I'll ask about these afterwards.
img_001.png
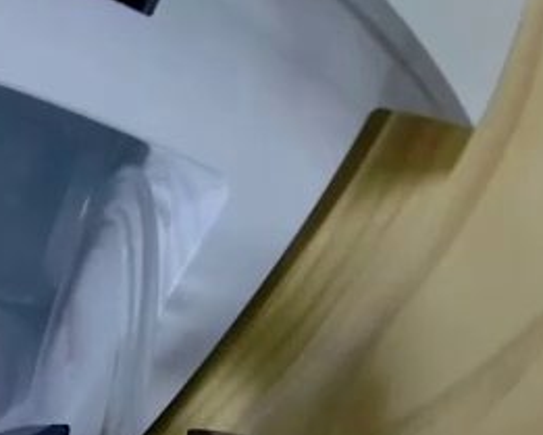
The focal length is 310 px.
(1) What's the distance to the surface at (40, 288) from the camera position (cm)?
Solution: The camera sees the surface at (40, 288) at a depth of 29.8 cm.
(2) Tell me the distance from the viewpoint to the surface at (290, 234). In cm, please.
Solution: The distance from the camera to the surface at (290, 234) comes out to 10.9 cm.
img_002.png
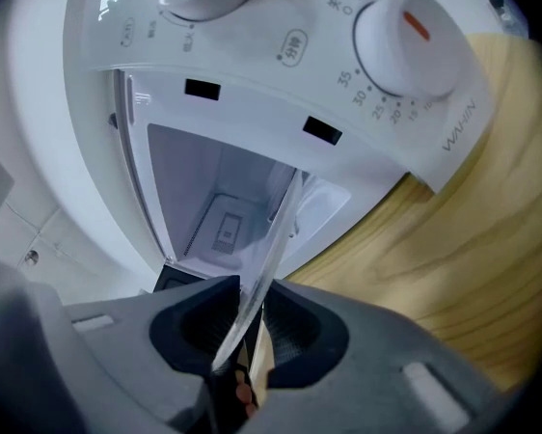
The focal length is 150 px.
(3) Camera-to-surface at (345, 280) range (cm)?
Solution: Along the camera's viewing axis, the surface at (345, 280) is 15.9 cm out.
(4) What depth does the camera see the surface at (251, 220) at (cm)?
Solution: Seen from the camera, the surface at (251, 220) lies at a depth of 43.5 cm.
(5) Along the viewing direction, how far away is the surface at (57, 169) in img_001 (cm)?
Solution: The surface at (57, 169) in img_001 lies at roughly 26.4 cm from the camera.
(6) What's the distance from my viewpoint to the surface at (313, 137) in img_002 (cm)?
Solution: The camera sees the surface at (313, 137) in img_002 at a depth of 8.4 cm.
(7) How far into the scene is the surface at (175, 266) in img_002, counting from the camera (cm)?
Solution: The distance from the camera to the surface at (175, 266) in img_002 is 26.6 cm.
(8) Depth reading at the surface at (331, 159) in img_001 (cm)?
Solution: From where the picture was taken, the surface at (331, 159) in img_001 is about 10.5 cm away.
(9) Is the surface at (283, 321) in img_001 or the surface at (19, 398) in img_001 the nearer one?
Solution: Of the surface at (283, 321) in img_001 and the surface at (19, 398) in img_001, the camera is closer to the surface at (283, 321) in img_001.
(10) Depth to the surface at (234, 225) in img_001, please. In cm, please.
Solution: The surface at (234, 225) in img_001 sits 9.6 cm from the camera.
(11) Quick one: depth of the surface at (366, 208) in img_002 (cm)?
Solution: The z-distance from the camera to the surface at (366, 208) in img_002 is 12.8 cm.
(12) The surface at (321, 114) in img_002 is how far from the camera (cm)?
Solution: The surface at (321, 114) in img_002 appears at a camera distance of 7.3 cm.
